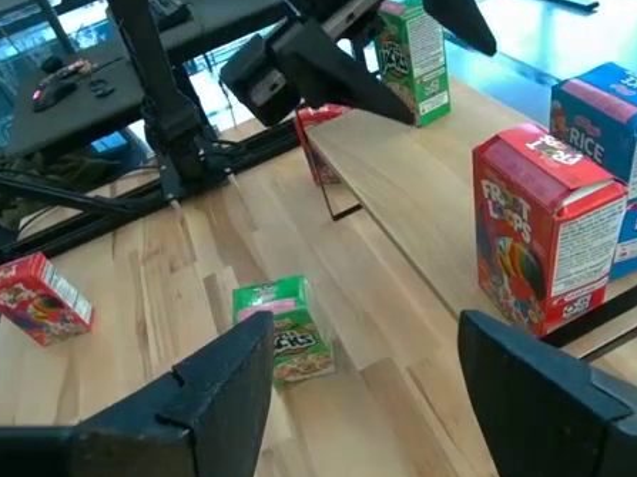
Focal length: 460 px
Going from the green box near <413, 53> to the blue box near <634, 133>, what are the camera-frame left/right, up/down and forward/back distances? Give it in cm. Round it.
Answer:
right by 7; down by 14; back by 22
From the camera's view, to reach the green box near <413, 53>, which way must the red box near <545, 231> travel horizontally?
Answer:
left
Moving the red box near <545, 231> so it sits at the green box near <413, 53>: farther from the camera, or closer to the camera?
Answer:
farther
